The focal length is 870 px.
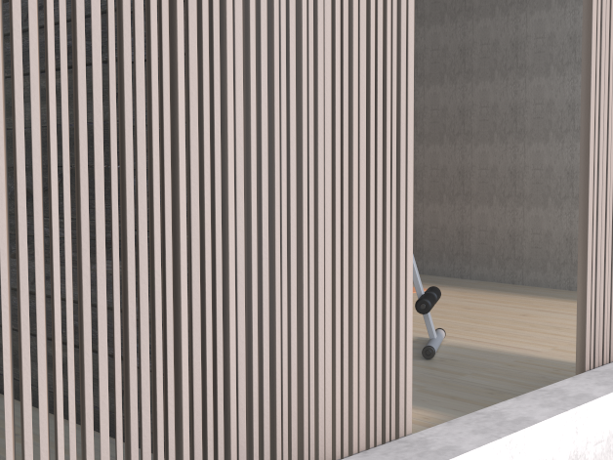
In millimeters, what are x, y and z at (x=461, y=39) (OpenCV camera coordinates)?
(1269, -1561, 7038)

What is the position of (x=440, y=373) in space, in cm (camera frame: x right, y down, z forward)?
(61, 65, 391)

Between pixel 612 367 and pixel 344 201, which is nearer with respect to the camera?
pixel 344 201

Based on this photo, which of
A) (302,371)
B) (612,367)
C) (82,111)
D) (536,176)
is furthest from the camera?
(536,176)

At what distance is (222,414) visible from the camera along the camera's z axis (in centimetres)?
178

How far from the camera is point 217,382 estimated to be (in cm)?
178

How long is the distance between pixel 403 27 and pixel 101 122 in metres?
0.88

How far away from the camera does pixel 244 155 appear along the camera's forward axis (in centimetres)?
186

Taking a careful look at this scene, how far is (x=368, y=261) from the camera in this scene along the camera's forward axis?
6.87 ft

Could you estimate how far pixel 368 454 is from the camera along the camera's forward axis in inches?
80.2

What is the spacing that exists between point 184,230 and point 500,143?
547 cm

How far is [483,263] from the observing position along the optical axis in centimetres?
700

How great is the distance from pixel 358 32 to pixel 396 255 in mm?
558

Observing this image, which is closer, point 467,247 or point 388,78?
point 388,78

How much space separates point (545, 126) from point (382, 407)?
4.81 m

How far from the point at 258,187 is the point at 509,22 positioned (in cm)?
534

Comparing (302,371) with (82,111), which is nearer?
(82,111)

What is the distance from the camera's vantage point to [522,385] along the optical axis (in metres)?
3.68

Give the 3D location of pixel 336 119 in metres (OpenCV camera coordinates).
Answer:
(0.07, -0.25, 1.98)

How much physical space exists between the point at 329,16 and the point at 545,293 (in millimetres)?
4793

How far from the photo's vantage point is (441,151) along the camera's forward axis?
23.8ft

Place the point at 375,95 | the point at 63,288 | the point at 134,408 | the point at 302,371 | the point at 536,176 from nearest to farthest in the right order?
the point at 134,408 → the point at 302,371 → the point at 375,95 → the point at 63,288 → the point at 536,176

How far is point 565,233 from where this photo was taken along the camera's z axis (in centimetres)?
644
